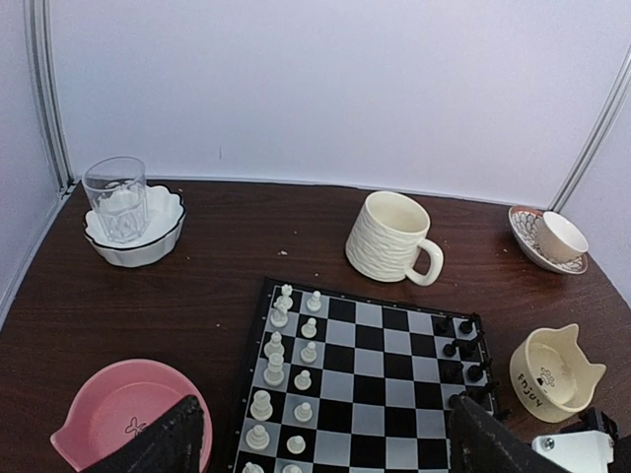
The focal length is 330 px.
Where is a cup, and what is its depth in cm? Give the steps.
Pixel: (386, 240)
Endpoints: (355, 222), (443, 261)
Size in the image = √((443 − 355)² + (261 − 222)²) = 96 px
Real size ≈ 12.4 cm
Distance from the camera = focal length × real size ÷ size in the image = 330 × 12.4 ÷ 96 = 42.6 cm
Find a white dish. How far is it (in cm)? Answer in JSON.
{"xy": [168, 212], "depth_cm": 42.6}
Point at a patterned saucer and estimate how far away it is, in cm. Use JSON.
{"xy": [523, 217], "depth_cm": 63.1}
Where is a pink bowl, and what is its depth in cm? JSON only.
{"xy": [130, 393], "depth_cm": 25.0}
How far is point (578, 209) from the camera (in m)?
0.736
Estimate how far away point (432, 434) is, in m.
0.274
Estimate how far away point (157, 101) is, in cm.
45.6
